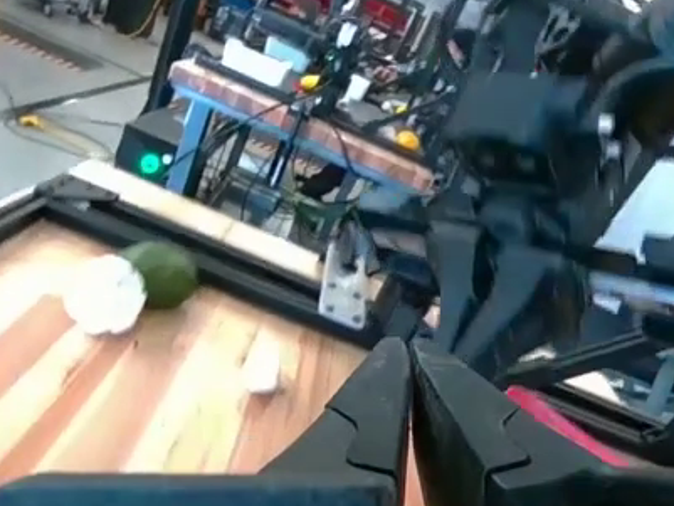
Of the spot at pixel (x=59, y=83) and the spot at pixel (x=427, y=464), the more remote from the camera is the spot at pixel (x=59, y=83).
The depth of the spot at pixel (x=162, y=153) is 203.9 cm.
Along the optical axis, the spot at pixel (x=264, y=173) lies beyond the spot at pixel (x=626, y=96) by 250.6 cm.
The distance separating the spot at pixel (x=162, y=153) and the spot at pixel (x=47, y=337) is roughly 174.2 cm.
